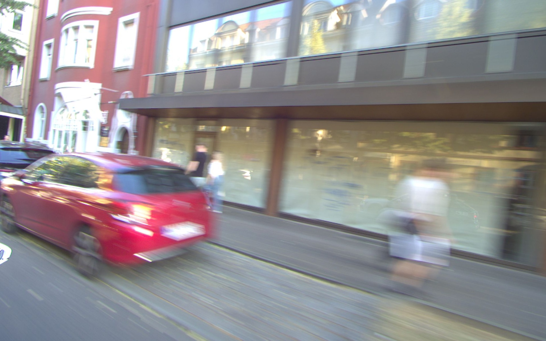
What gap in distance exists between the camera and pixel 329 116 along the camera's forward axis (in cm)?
713

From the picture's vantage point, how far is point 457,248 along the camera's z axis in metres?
5.82

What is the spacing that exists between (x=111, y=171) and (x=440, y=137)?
624 cm

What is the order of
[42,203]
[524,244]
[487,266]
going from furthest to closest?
[524,244], [487,266], [42,203]

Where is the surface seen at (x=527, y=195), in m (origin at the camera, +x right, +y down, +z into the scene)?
(5.36, 0.35, 5.94)

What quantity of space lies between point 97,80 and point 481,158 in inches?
601

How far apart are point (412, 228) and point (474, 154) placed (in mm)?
3572

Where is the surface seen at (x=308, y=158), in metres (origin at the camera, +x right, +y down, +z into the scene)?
(0.93, -0.50, 7.70)

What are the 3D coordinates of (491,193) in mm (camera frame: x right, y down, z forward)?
(4311, 288, 5575)

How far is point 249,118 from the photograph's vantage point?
8.55m

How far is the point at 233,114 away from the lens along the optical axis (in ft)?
27.4

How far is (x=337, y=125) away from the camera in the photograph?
729cm

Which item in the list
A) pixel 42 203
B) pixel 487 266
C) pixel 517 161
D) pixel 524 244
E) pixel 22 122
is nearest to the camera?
pixel 42 203

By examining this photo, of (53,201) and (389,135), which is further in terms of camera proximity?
(389,135)

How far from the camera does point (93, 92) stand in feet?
43.8

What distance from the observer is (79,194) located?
3590mm

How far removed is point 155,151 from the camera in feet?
36.4

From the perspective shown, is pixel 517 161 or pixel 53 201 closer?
pixel 53 201

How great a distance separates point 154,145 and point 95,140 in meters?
4.37

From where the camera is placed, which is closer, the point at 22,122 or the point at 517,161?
the point at 517,161

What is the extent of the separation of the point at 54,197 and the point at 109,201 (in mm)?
1187

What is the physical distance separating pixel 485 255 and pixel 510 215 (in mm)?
2955

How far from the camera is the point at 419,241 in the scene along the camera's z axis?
10.9 feet
